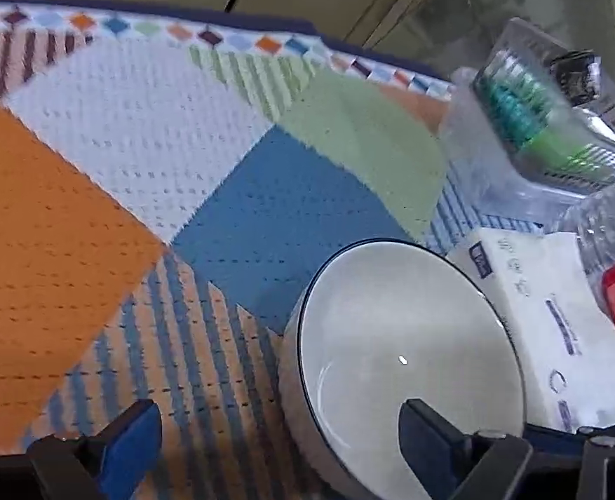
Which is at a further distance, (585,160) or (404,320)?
(585,160)

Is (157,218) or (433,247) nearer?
(157,218)

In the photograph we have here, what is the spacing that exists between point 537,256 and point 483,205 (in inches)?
3.32

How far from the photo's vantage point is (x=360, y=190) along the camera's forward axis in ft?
1.090

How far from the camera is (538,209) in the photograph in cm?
36.5

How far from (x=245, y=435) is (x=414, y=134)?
0.274 metres

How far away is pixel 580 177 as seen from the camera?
349 mm

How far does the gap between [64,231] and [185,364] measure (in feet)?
0.275

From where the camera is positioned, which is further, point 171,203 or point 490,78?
point 490,78

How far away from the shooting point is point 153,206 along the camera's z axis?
0.254m

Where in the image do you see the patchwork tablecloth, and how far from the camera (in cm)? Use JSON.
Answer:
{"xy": [3, 233], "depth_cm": 20.9}

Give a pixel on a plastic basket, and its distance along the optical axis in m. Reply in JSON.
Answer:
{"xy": [543, 127], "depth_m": 0.322}

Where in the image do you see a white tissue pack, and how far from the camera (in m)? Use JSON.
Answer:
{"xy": [550, 303], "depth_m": 0.283}

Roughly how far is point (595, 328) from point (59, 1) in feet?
1.329

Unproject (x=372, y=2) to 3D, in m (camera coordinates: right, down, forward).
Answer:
(0.169, -0.624, 1.213)

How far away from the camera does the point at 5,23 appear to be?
0.880 feet

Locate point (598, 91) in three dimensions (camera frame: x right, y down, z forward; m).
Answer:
(0.265, -0.147, 0.410)

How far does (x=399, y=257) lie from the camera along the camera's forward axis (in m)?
0.227

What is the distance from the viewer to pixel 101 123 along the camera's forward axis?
0.870 ft

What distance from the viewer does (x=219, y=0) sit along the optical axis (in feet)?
3.583
